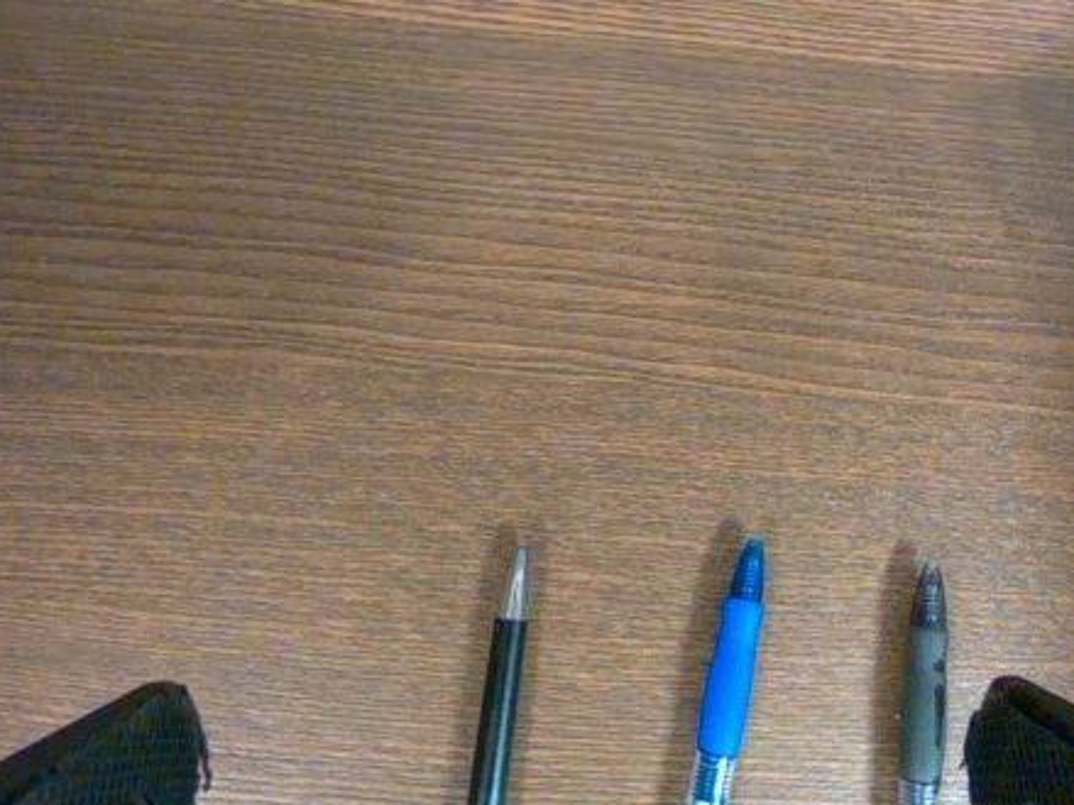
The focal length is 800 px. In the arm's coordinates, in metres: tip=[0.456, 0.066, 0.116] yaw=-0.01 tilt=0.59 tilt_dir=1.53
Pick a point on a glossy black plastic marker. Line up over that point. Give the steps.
Glossy black plastic marker: at (502, 686)
Where the gripper would land: (583, 626)
Error right in the picture ≈ -0.022 m
Error up in the picture ≈ -0.016 m
Picture right, in the arm's axes = (cos(yaw), sin(yaw)) = (cos(-0.01), sin(-0.01)) = (1.000, -0.010)
Picture up, in the arm's axes = (-sin(yaw), cos(yaw)) = (0.010, 1.000)
Move = error right × picture right + error up × picture up = -0.022 × (1.000, -0.010) + (-0.016) × (0.010, 1.000) = (-0.022, -0.016) m
New position = tip + move = (0.456, 0.066) + (-0.022, -0.016) = (0.434, 0.050) m
Distance to move = √((-0.022)² + (-0.016)²) = 0.027 m
Lined up already (within 0.02 m)? 0.027 ≥ 0.02, so no
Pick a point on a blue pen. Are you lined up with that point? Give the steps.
Blue pen: at (730, 681)
Where the gripper would land: (583, 626)
Error right in the picture ≈ 0.038 m
Error up in the picture ≈ -0.014 m
Picture right, in the arm's axes = (cos(yaw), sin(yaw)) = (cos(-0.01), sin(-0.01)) = (1.000, -0.010)
Picture up, in the arm's axes = (-sin(yaw), cos(yaw)) = (0.010, 1.000)
Move = error right × picture right + error up × picture up = 0.038 × (1.000, -0.010) + (-0.014) × (0.010, 1.000) = (0.038, -0.014) m
New position = tip + move = (0.456, 0.066) + (0.038, -0.014) = (0.494, 0.052) m
Distance to move = √(0.038² + (-0.014)²) = 0.040 m
Lined up (within 0.02 m)? 0.040 ≥ 0.02, so no
